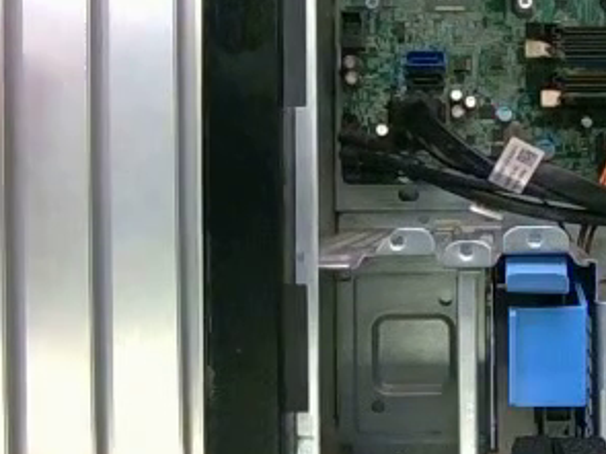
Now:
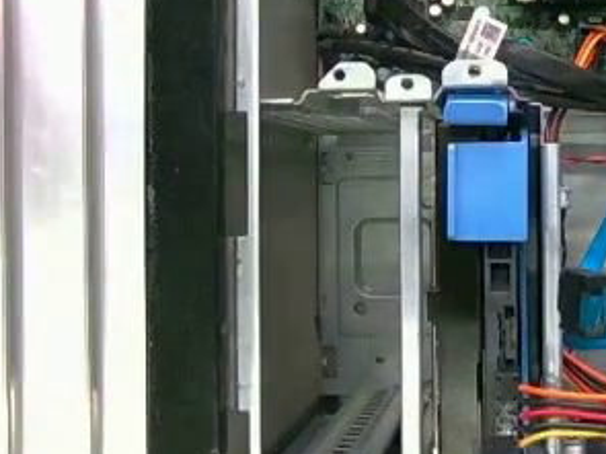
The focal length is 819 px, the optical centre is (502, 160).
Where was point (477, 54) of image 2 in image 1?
[512, 177]
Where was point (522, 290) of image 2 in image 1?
[580, 444]
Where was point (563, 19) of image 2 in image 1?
[586, 122]
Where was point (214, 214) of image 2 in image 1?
[275, 390]
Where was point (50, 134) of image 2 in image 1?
[54, 226]
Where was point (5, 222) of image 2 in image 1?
[6, 318]
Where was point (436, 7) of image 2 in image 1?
[458, 108]
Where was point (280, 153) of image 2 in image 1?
hidden
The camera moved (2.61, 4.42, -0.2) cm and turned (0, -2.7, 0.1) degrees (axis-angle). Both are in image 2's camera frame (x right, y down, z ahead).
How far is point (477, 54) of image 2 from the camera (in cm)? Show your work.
In image 1: (512, 177)
Lens distortion: small
With the camera's turn undone = (512, 177) rotated by (0, 2.7, -0.1) degrees = (551, 177)
Disparity in y = 177 - 54 = 123 px
Pixels from centre = 177 - 160 = 17 px
Depth = (focal length · move down - pixels from centre · move ahead) / disparity = (819 · 4.42 - 17 · (-0.2)) / 123 = (3619.98 - (-3.4)) / 123 = 3623.38 / 123 = 29.5 cm
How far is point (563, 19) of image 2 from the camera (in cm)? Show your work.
In image 1: (586, 122)
Lens distortion: small
With the camera's turn undone = (586, 122) rotated by (0, 2.7, -0.1) degrees = (625, 122)
Disparity in y = 122 - 19 = 103 px
Pixels from centre = 122 - 160 = -38 px
Depth = (focal length · move down - pixels from centre · move ahead) / disparity = (819 · 4.42 - (-38) · (-0.2)) / 103 = (3619.98 - 7.6) / 103 = 3612.38 / 103 = 35.1 cm
